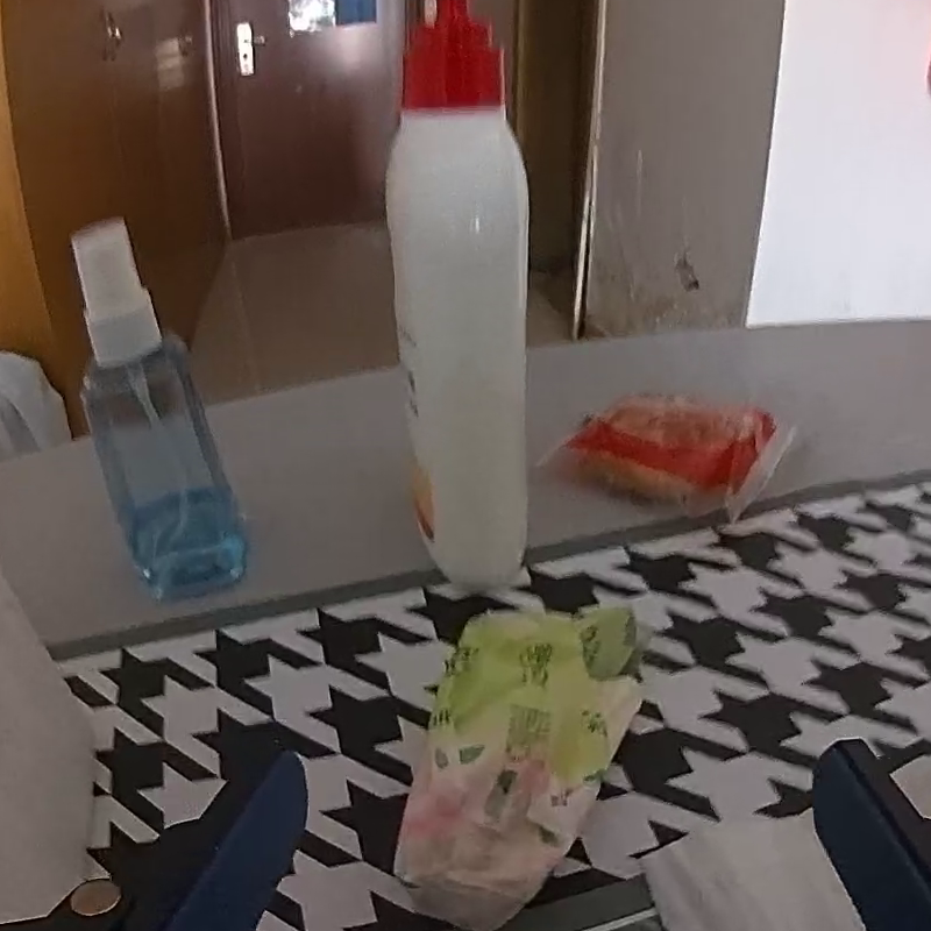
Any idea how wide the crumpled green-pink packet is, in m?
Answer:
0.042 metres
How far is the crumpled green-pink packet from me, looking through this camera, in m?
Answer:
0.160 metres
